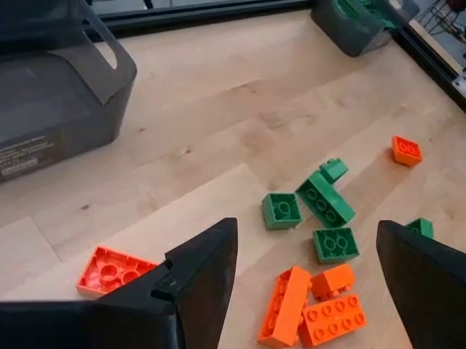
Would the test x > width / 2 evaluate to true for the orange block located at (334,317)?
yes
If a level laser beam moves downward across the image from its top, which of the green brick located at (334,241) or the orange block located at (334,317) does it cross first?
the green brick
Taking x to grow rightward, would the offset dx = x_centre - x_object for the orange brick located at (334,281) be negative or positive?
negative
